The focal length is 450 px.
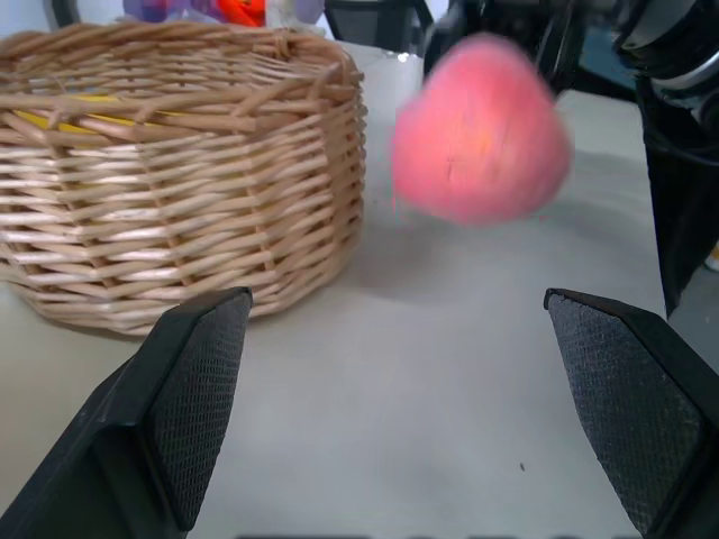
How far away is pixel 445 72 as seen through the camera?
16.1cm

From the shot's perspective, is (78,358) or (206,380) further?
(78,358)

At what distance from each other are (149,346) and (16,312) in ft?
0.635

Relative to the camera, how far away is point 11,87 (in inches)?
8.83

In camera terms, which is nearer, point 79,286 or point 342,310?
point 79,286

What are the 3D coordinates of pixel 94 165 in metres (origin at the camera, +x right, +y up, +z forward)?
(-0.094, 0.039, 0.155)

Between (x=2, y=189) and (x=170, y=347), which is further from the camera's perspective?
(x=2, y=189)

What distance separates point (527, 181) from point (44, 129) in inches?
6.46

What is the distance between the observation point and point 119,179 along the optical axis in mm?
157

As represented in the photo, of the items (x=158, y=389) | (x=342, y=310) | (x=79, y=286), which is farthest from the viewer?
(x=342, y=310)

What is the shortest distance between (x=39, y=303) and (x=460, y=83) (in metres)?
0.196

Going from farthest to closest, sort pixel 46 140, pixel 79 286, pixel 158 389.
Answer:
pixel 79 286
pixel 46 140
pixel 158 389

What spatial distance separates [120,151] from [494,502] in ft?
0.587

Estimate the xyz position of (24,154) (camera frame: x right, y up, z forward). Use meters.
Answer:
(-0.118, 0.042, 0.152)

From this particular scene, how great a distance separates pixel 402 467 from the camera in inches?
6.35

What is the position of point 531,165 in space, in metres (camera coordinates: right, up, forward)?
(0.058, 0.037, 0.149)

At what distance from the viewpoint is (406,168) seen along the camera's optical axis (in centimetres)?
16.6

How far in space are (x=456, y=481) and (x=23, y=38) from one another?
304 mm

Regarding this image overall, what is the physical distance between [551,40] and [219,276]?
186 millimetres

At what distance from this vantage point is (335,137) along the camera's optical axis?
0.653ft

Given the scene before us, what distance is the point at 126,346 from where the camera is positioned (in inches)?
7.82

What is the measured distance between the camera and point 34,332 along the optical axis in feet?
0.659

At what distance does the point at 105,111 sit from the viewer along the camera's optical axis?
14.8cm
